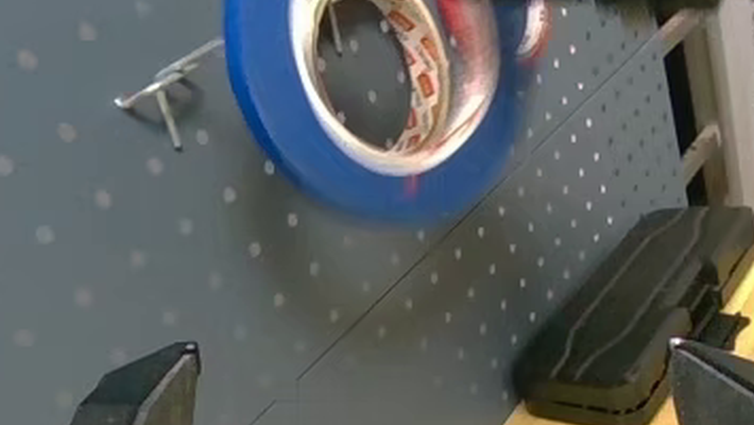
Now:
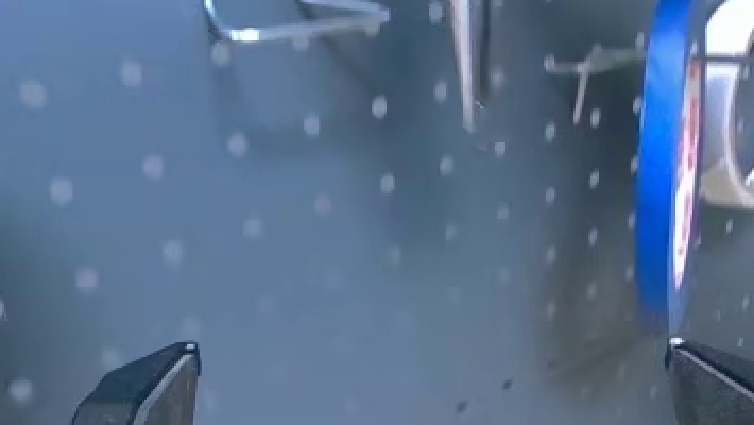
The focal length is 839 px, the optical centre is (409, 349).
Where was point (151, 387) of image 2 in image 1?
on the gripper
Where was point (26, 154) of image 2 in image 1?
out of view
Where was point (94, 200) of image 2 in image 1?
out of view
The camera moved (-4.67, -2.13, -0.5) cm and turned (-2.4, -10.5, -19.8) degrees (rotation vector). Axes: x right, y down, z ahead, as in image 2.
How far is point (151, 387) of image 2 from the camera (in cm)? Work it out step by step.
In image 1: it moves with the camera, so can't triangulate
Estimated depth ≈ 10.6 cm
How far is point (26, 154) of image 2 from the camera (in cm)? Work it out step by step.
In image 1: out of view, so can't triangulate
Estimated depth ≈ 19.3 cm
